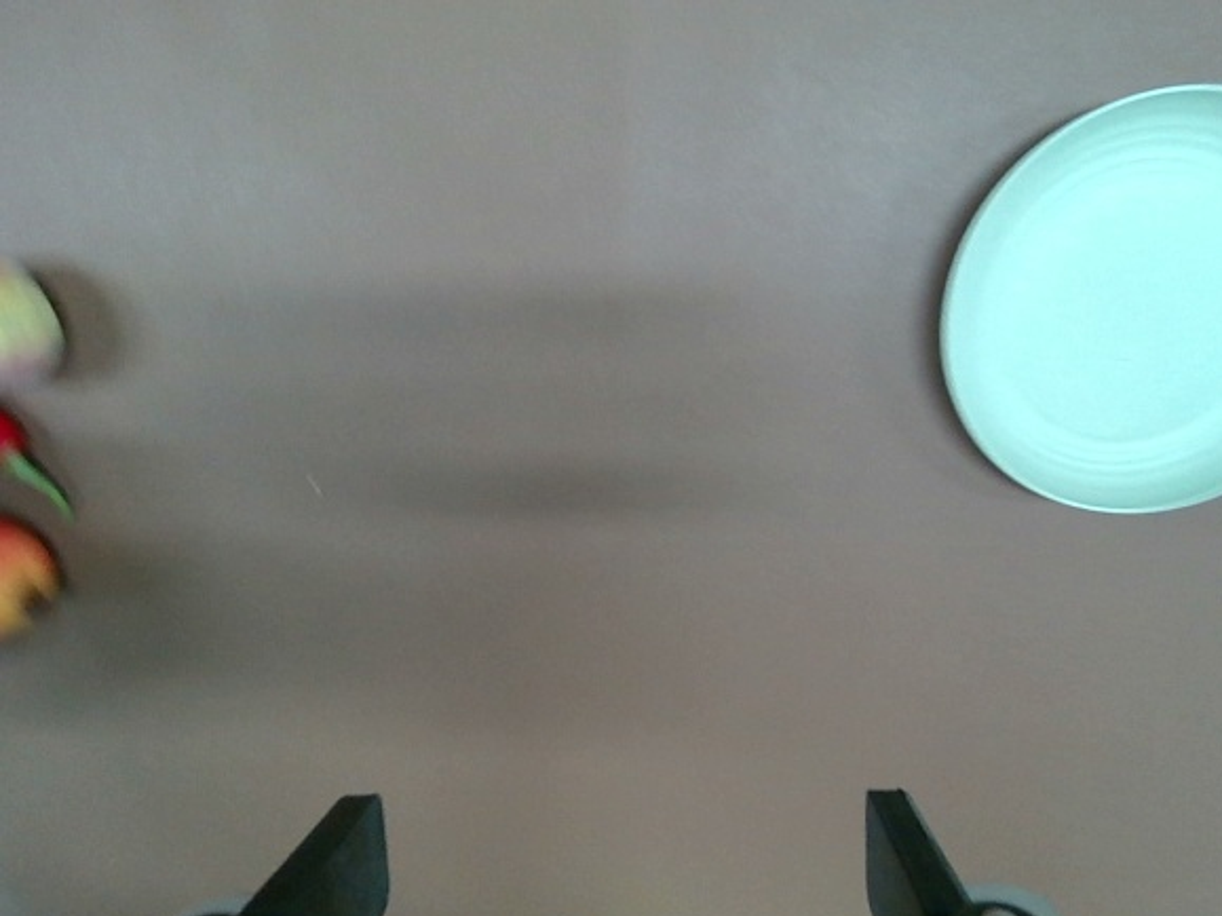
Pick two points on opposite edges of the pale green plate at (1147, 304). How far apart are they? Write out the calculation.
Physical span: about 22.6 cm
Opposite edges: (1146, 93), (1146, 509)
Span in pixels = 509 - 93 = 416 px
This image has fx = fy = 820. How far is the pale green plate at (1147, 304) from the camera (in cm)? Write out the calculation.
Distance = focal length * physical span / span in pixels = 820 * 22.6 / 416 = 44.5 cm
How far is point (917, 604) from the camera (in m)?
0.530
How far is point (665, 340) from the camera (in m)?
0.489
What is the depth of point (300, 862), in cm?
12.3
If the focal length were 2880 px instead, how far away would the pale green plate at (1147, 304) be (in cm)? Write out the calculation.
Distance = focal length * physical span / span in pixels = 2880 * 22.6 / 416 = 156.5 cm
